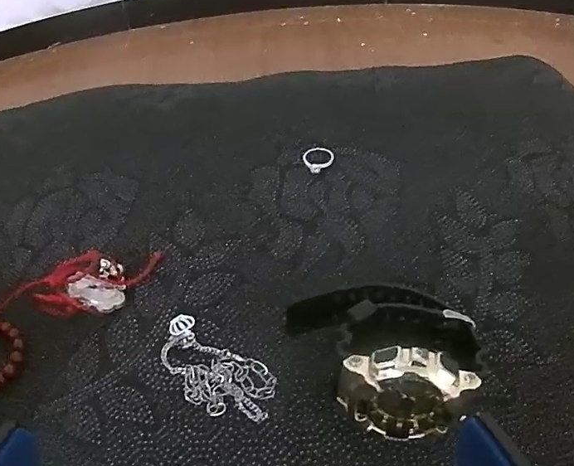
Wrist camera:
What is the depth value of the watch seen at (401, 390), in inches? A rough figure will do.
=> Around 7 inches.
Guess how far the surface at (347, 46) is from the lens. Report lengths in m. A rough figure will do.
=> Depth: 1.29 metres.
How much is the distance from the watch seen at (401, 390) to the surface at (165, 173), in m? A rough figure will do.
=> I'd say 0.21 metres.
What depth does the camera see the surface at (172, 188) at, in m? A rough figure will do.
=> Somewhere near 0.31 metres.
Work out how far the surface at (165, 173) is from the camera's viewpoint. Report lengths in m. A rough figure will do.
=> The camera is 0.32 metres from the surface at (165, 173).
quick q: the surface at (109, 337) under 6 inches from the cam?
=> No
